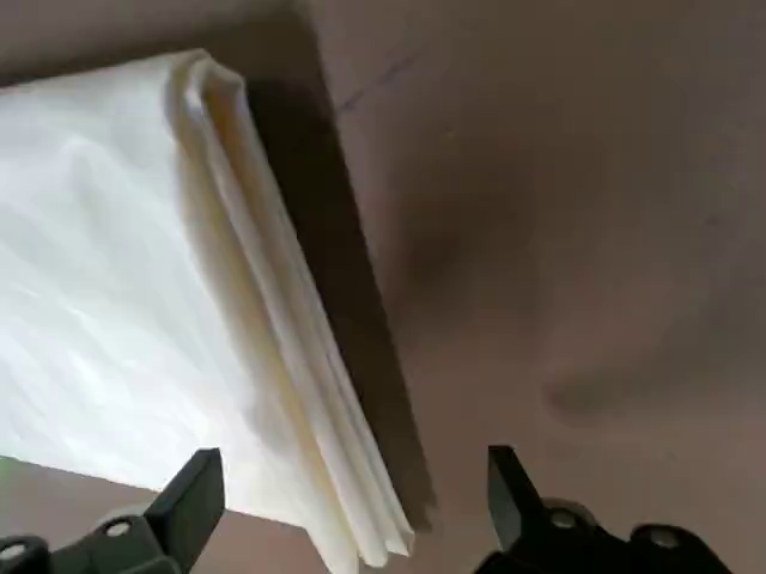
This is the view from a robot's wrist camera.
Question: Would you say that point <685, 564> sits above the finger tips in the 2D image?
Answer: No.

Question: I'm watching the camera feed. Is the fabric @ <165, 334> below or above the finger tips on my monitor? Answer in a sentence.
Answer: In the image, the fabric @ <165, 334> is above the finger tips.

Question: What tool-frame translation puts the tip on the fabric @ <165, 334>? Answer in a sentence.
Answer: In the end effector's own frame, reaching the fabric @ <165, 334> takes a move of 70 millimeters to the left, 37 millimeters up and 13 millimeters forward.

